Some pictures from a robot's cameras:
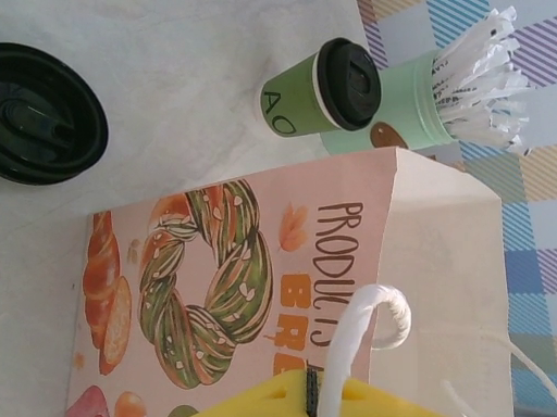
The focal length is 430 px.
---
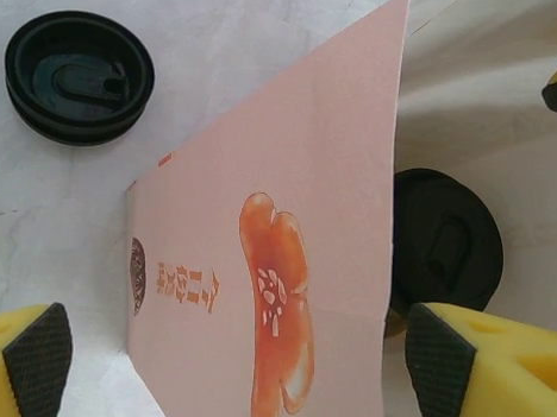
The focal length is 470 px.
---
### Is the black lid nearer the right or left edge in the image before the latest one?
Left

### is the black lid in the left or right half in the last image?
Left

